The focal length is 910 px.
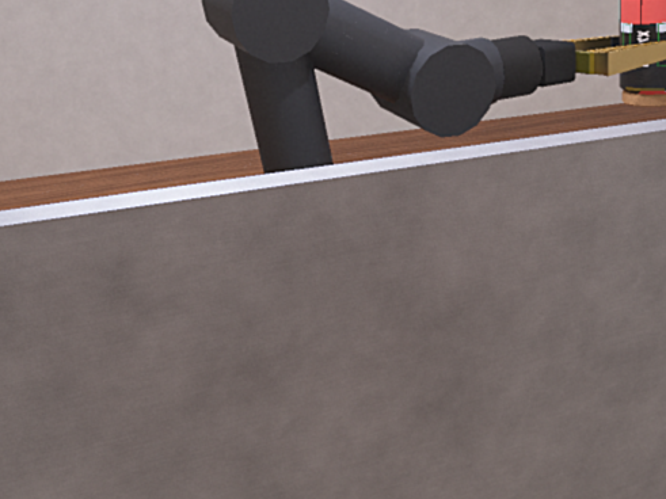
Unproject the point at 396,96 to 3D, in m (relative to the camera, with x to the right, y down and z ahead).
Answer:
(0.067, -0.162, 0.975)

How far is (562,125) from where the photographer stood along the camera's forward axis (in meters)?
2.022

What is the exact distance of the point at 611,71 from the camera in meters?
1.004

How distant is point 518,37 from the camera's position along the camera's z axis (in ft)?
3.387

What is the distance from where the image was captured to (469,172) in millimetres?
539

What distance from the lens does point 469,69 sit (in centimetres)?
96.2

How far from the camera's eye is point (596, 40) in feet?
3.729

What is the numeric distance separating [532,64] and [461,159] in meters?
0.528

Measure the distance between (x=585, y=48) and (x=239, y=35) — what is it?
1.583 ft

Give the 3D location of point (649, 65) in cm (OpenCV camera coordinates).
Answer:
(36.4, -21.3, 109.0)

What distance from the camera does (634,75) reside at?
1105mm

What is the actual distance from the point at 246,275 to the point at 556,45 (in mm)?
657

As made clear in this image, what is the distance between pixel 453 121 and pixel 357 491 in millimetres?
500

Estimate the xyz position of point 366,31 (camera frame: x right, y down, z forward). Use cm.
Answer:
(3.4, -22.0, 92.5)

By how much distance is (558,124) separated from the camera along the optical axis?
2.032m

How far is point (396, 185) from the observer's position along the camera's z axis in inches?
20.29

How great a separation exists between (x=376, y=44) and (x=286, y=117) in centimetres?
11.8
